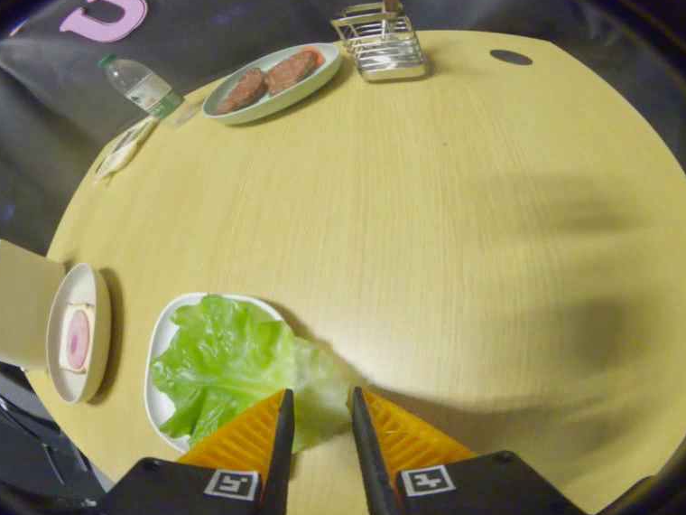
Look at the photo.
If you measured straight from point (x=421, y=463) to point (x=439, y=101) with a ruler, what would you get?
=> around 32.2 centimetres
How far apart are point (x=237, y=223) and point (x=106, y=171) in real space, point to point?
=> around 47.4 centimetres
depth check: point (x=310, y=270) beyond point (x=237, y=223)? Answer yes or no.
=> no
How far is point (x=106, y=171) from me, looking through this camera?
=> around 44.5 centimetres
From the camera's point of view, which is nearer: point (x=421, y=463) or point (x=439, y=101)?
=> point (x=421, y=463)
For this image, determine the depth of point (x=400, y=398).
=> around 15.0 centimetres
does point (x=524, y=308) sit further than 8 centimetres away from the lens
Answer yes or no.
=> yes
